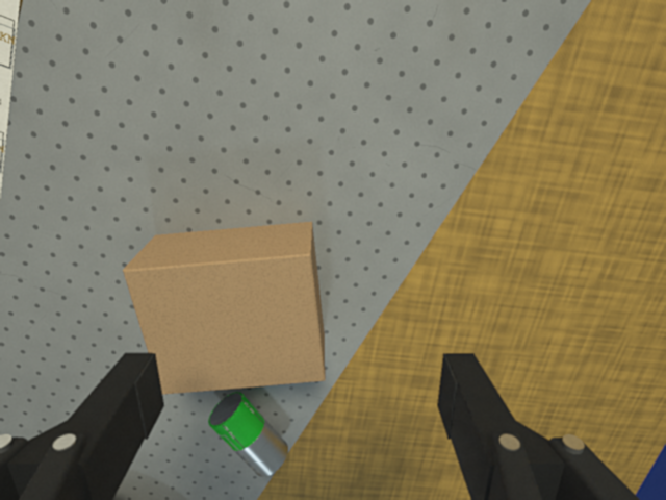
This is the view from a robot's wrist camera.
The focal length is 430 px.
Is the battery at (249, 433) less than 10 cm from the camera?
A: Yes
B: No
B
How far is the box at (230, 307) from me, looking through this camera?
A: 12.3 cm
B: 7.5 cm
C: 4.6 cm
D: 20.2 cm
D
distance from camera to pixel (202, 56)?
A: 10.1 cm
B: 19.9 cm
B
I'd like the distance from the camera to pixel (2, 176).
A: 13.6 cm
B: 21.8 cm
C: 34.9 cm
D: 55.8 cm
B
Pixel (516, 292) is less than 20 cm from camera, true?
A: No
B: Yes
A
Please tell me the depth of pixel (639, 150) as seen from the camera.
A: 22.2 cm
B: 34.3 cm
A
